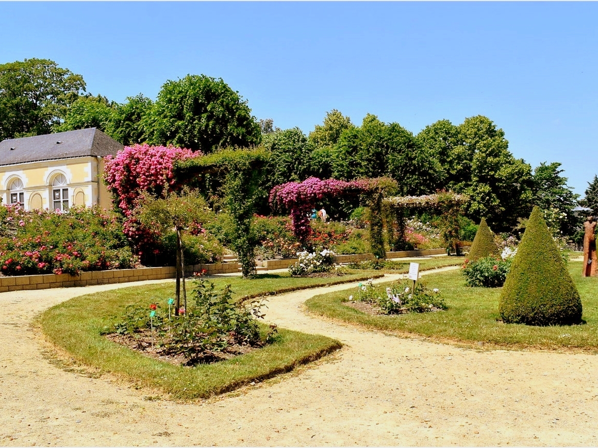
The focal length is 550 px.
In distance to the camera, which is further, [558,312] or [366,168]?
[366,168]

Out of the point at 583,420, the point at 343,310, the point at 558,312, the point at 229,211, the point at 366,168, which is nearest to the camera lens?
the point at 583,420

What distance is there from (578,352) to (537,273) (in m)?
1.53

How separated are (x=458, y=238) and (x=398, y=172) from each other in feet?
31.8

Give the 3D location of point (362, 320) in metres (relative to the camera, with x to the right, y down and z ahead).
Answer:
(1.05, 1.58, 8.92)

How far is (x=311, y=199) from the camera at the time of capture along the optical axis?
19.1 metres

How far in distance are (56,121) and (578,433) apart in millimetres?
47666

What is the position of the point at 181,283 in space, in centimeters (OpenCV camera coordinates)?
(-288, 148, 1369)

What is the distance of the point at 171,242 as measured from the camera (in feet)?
54.0

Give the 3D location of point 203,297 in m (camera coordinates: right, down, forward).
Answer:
(-1.26, 0.98, 7.39)

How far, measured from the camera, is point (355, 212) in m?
27.1

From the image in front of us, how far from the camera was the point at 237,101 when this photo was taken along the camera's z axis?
30.7 meters

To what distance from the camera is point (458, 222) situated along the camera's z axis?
24873mm

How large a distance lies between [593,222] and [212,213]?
32.8ft

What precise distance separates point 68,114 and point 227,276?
30223mm

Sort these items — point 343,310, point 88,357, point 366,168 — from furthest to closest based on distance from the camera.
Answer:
point 366,168, point 343,310, point 88,357

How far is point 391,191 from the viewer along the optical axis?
64.2ft

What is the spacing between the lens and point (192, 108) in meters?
30.2

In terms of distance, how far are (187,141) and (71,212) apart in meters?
14.9

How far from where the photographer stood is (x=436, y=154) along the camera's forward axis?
38.1 m

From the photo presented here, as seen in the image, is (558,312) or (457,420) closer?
(457,420)

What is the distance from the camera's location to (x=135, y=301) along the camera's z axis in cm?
1056

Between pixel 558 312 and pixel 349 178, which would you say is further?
pixel 349 178
